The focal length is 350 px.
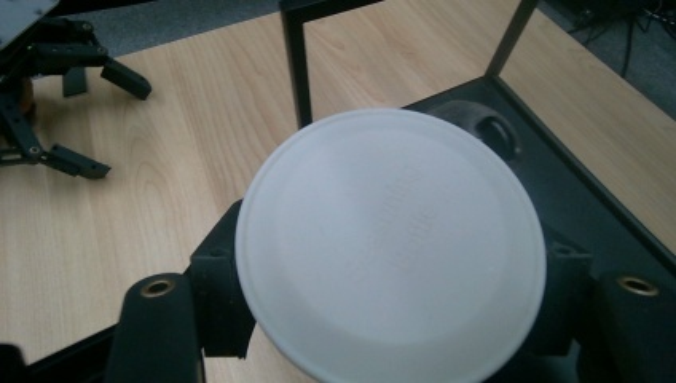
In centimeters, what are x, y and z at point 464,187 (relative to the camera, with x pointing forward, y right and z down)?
(7.7, 2.8, -0.1)

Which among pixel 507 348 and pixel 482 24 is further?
pixel 482 24

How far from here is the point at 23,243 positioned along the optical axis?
0.916 feet

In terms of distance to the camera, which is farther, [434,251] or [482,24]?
[482,24]

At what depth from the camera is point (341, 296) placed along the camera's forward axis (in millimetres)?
67

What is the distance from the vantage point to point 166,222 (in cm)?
29.1

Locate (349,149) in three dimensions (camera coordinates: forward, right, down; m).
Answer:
(0.082, 0.003, -0.010)

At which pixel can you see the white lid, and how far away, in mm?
(391, 246), 71 mm

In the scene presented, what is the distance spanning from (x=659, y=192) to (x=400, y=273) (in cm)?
37.6

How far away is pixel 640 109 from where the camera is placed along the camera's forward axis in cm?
36.6

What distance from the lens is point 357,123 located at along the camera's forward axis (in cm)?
8.5

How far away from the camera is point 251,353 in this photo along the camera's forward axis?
24.4cm

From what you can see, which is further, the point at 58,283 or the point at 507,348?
the point at 58,283

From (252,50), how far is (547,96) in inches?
12.99

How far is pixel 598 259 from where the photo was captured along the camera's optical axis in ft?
0.88

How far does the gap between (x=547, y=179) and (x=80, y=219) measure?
0.41m

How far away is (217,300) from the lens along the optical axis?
7.2 centimetres

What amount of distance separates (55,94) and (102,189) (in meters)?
0.14
